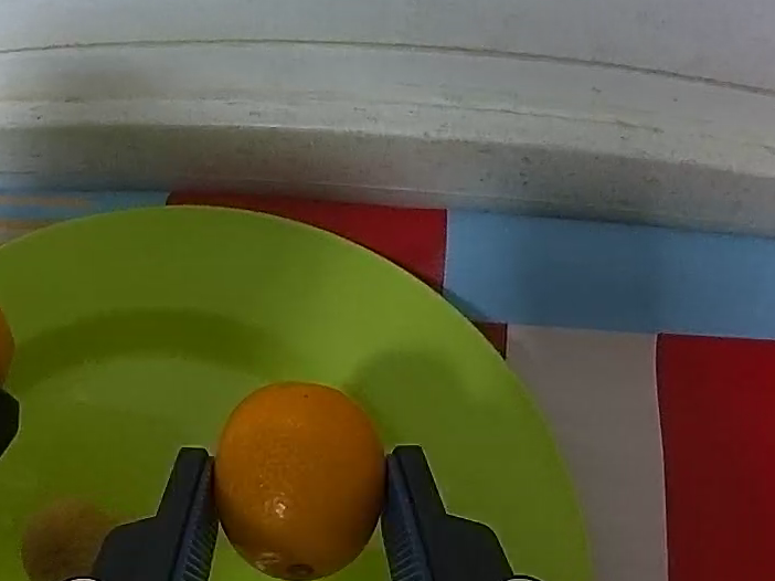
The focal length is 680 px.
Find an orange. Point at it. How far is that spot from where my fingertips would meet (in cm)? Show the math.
Where the fingertips would meet: at (304, 471), depth ~ 12.9 cm
Orange: at (298, 453), depth ~ 10.6 cm
Ahead = object depth - fingertip depth = 10.6 - 12.9 = -2.3 cm
Right of the fingertips ~ -0.1 cm
Down from the fingertips ~ -1.0 cm
Straight-line distance = sqrt(ahead**2 + right**2 + down**2) = sqrt((-2.3)**2 + (-0.1)**2 + (-1.0)**2) = 2.5 cm
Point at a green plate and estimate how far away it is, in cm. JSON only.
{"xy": [151, 318], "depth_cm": 18.9}
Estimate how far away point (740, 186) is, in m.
0.170
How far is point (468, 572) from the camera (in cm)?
8.0
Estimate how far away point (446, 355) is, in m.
0.168
